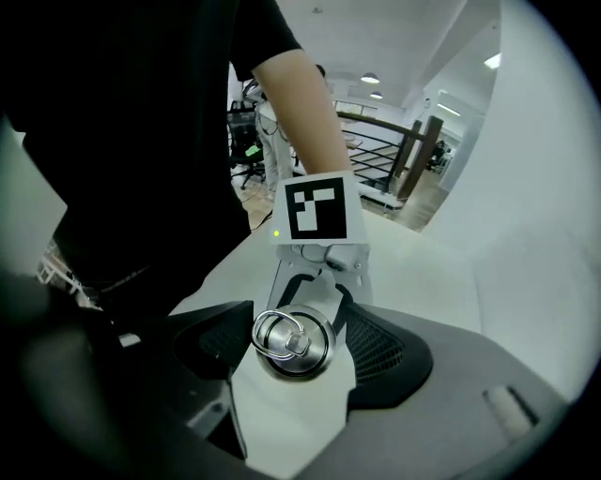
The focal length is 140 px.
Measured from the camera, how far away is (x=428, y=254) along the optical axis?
11.79 inches

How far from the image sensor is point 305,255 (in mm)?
140

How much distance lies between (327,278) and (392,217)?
1.79 m

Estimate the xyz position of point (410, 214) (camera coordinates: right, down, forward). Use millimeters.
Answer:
(1550, -317, 1702)

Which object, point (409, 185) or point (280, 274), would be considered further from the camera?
point (409, 185)

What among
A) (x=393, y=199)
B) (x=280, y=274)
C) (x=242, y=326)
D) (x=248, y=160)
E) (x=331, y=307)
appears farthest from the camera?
(x=393, y=199)

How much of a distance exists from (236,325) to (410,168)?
2.12 meters

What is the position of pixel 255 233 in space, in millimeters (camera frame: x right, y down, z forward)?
(-105, -6, 318)

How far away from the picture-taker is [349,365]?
6.26 inches

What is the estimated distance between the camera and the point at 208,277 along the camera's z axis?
241 millimetres

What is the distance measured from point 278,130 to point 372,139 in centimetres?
117.1

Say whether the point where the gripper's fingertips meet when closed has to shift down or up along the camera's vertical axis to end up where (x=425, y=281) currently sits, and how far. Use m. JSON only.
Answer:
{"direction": "down", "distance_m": 0.049}

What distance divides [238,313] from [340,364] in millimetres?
194

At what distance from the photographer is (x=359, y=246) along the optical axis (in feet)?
0.40

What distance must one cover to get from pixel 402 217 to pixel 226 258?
2.04 metres

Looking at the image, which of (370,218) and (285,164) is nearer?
(370,218)

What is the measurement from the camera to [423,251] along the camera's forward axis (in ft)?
1.00

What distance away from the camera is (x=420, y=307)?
0.21 meters

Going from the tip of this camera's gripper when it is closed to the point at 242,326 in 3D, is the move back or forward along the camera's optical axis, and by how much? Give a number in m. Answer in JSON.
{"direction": "back", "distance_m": 0.031}

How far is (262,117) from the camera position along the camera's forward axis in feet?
3.15

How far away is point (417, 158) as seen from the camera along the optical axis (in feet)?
4.05

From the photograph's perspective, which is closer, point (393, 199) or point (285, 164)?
point (285, 164)

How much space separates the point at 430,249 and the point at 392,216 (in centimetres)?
158.5

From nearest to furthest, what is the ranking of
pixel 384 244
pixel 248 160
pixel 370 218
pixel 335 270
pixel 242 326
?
pixel 242 326 < pixel 335 270 < pixel 384 244 < pixel 370 218 < pixel 248 160

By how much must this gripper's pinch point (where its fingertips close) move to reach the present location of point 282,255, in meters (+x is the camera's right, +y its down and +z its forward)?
(-0.014, -0.032, 0.048)

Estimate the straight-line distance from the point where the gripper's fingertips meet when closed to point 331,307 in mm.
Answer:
150

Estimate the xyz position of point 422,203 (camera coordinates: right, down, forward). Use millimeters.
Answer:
(2045, -554, 1941)
